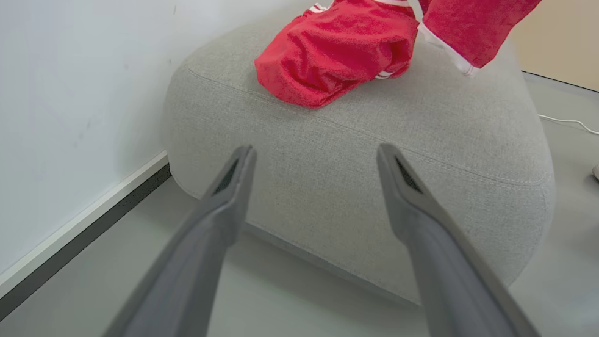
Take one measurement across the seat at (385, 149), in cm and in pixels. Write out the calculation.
Real size ≈ 52.3 cm
Edges: (170, 83), (554, 201)
Size in the image = √((554 − 170)² + (201 − 83)²) = 402 px
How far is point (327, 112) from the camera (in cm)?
37.0
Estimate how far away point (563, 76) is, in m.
1.417
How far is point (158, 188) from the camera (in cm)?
64.6
